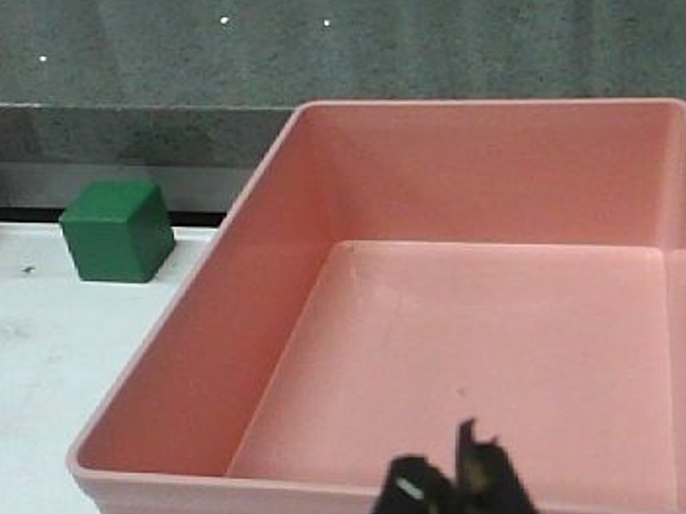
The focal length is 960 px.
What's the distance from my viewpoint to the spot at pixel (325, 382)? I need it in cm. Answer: The distance between the lens and the spot at pixel (325, 382) is 53 cm.
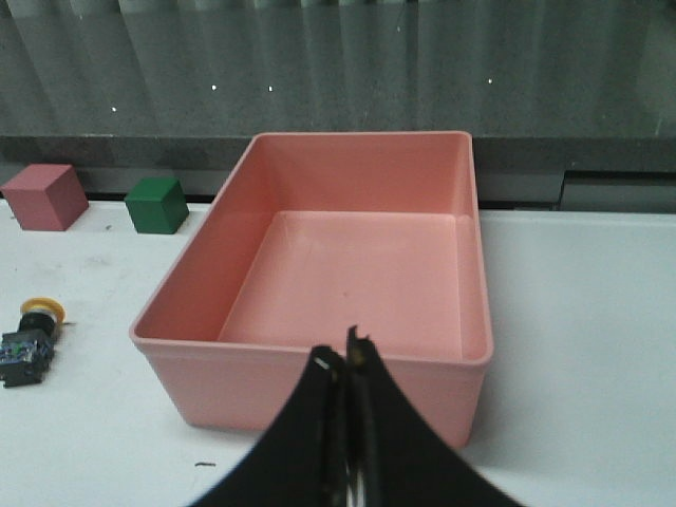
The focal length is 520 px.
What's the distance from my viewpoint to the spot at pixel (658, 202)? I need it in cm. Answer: The distance between the lens and the spot at pixel (658, 202) is 58 cm.
